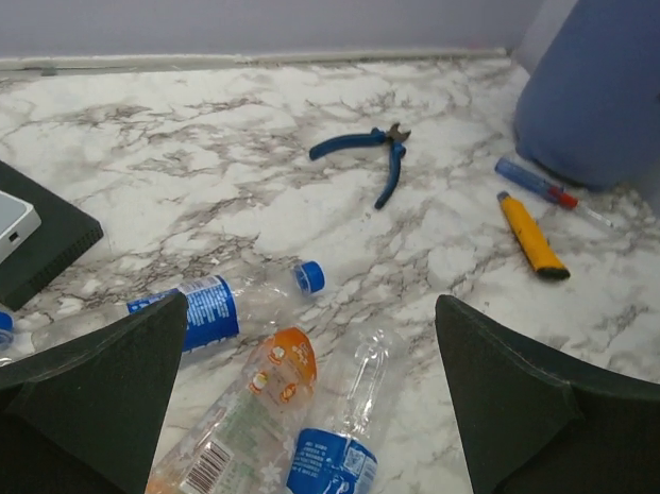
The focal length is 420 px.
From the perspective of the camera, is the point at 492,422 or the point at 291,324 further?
the point at 291,324

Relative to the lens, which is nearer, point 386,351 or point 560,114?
point 386,351

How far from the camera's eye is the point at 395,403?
1.242 ft

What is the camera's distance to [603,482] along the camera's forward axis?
6.4 cm

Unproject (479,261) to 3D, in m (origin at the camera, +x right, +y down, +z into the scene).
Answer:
(0.178, 0.018, 0.494)

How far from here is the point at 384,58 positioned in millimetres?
696

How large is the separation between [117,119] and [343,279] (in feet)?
1.079

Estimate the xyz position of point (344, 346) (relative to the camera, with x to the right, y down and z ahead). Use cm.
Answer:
(1.4, 9.6, 39.8)

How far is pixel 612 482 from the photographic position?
2.43 inches

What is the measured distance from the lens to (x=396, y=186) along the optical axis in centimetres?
53.2

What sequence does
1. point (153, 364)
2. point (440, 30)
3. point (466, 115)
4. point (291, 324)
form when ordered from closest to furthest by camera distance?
point (153, 364)
point (291, 324)
point (466, 115)
point (440, 30)

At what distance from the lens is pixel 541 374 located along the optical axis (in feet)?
0.260

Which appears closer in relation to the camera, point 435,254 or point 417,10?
point 435,254

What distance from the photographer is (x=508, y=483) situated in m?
0.090

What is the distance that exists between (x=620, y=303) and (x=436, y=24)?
0.527 meters

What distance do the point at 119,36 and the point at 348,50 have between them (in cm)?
34.0

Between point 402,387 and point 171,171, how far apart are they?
33.6 cm

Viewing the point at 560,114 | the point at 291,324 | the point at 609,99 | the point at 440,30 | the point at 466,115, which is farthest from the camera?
the point at 440,30

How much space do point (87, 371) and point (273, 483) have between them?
0.747 ft

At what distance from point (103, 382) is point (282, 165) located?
43.5 cm

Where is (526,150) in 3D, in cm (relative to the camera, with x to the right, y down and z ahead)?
(29.1, -14.3, 61.5)

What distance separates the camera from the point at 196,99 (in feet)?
1.770

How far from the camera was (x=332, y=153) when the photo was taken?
1.769 ft
